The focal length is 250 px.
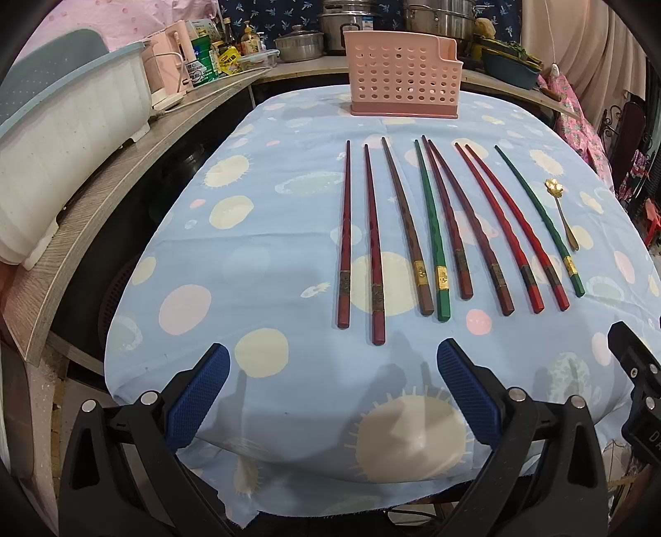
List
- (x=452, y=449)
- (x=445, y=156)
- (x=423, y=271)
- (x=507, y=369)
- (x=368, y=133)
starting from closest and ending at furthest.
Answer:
1. (x=452, y=449)
2. (x=507, y=369)
3. (x=423, y=271)
4. (x=445, y=156)
5. (x=368, y=133)

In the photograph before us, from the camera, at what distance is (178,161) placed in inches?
18.83

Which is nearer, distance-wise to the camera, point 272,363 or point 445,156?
point 272,363

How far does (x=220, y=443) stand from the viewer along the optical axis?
0.113 m

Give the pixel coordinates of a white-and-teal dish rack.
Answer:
(62,136)

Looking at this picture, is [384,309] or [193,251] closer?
[384,309]

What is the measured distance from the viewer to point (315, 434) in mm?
115

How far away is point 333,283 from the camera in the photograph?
173 millimetres

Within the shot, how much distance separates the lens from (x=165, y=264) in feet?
0.663

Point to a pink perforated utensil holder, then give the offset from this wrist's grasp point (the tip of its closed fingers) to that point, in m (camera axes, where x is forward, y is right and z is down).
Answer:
[403,79], offset (0.163, 0.108, -0.319)

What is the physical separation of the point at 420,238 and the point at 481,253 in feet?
0.167

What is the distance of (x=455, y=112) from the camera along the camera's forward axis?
33.3 cm

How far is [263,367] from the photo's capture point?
14.1cm

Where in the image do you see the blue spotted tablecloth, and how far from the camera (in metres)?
[265,256], 0.194 metres

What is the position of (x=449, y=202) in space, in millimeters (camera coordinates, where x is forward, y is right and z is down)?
(207, 107, -59)

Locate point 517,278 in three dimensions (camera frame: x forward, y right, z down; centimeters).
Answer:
(15.7, 14.3, 0.8)

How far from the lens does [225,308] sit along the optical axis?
0.168 meters

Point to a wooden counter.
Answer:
(95, 215)

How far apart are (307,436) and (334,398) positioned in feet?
0.088

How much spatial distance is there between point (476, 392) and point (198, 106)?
524 mm

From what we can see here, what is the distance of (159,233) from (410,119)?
37.5 centimetres

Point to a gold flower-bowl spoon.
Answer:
[555, 188]
